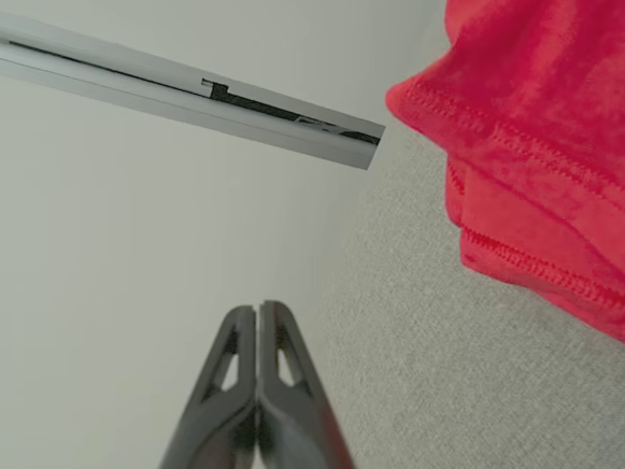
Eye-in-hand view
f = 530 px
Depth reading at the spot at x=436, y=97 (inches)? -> 7.3 inches.
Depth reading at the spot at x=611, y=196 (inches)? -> 6.3 inches.
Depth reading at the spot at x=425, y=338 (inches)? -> 12.1 inches.
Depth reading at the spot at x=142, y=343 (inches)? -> 32.3 inches.
